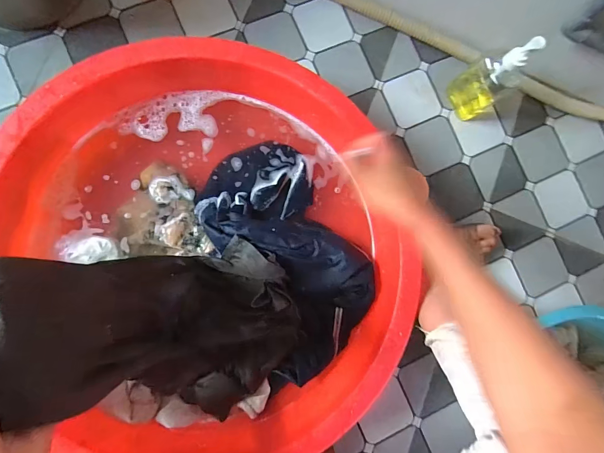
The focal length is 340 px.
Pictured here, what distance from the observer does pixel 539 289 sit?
73.4 cm

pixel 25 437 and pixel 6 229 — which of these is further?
pixel 6 229

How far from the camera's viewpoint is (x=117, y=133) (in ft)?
1.87

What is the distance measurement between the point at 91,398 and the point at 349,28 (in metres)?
0.74

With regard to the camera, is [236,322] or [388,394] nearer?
[236,322]

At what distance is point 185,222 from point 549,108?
2.608 feet

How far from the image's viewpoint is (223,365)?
0.56m

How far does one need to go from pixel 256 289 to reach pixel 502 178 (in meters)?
0.58

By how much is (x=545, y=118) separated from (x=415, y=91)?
0.30m

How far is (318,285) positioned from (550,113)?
2.122ft

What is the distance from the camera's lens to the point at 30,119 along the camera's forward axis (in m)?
0.48

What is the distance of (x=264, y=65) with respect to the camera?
1.754ft

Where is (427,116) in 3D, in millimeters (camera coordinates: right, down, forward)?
(257, -224, 696)

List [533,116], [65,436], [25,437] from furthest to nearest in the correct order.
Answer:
[533,116] > [65,436] > [25,437]

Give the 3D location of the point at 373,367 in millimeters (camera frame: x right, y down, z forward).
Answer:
(111, 217, 524)

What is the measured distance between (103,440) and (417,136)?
2.474ft

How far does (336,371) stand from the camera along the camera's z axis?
0.57 m

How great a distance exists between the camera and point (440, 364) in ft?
1.53

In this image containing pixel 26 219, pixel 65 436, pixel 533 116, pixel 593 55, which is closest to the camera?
pixel 65 436

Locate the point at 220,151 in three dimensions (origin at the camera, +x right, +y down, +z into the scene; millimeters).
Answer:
(-142, -130, 591)

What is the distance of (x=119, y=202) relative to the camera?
566 mm

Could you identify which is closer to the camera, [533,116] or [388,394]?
[388,394]

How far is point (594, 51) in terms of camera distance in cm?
63.9
